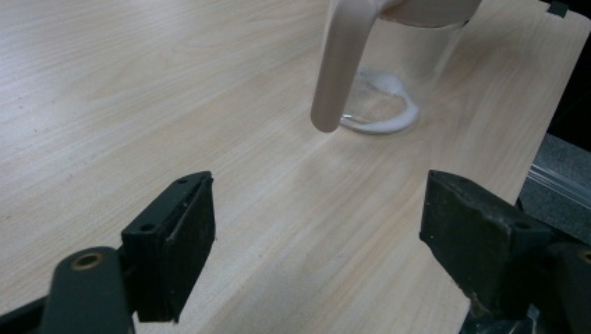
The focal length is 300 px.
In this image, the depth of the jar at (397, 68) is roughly 7 inches.
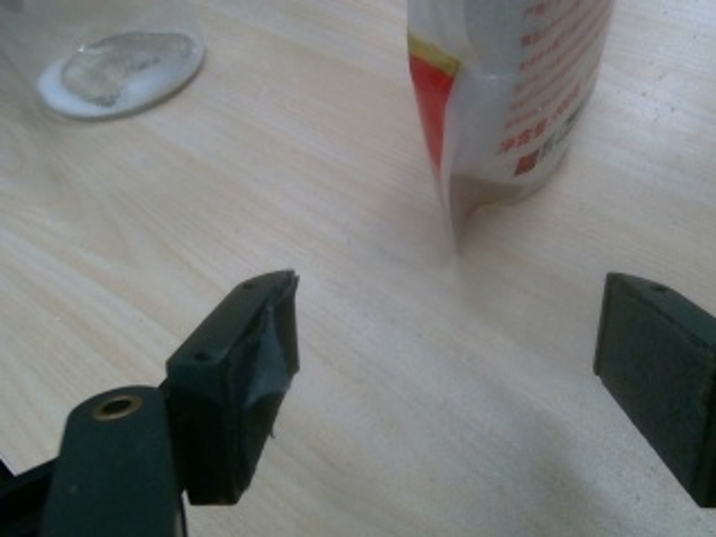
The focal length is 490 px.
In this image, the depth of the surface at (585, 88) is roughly 6 inches.
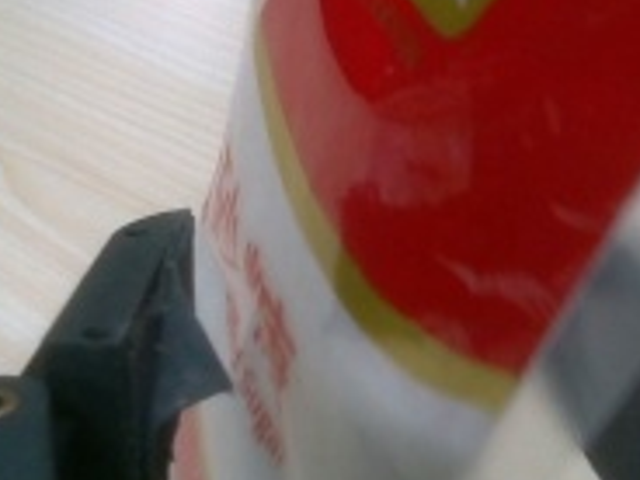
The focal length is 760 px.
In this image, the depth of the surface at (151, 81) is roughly 14 inches.
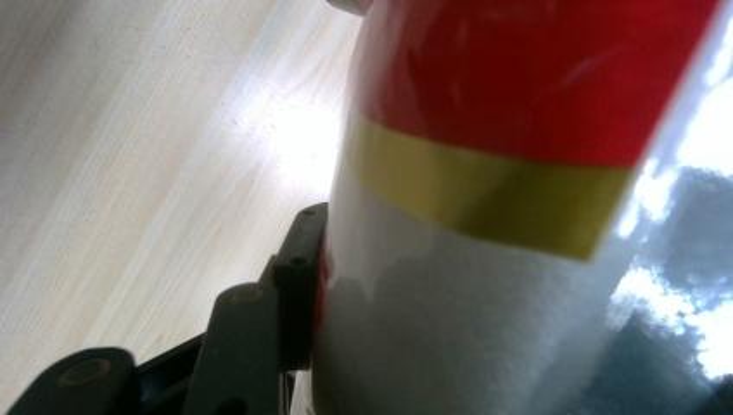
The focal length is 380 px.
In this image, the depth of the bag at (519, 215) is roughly 2 inches.
